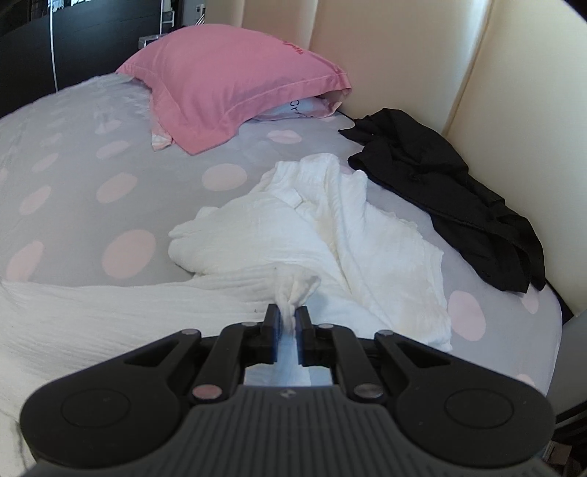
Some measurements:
**Question:** What is the distance between the camera and pixel (345, 252)?
**Answer:** It's 246 mm away.

**Question:** How far from the camera would you say pixel (354, 182) is?
**Answer:** It's 328 mm away.

**Question:** Distance of pixel (345, 252) relative to pixel (408, 324)?
**Answer:** 86 mm

**Question:** At what distance from the camera does pixel (280, 254) appear?
**Answer:** 238 mm or so.

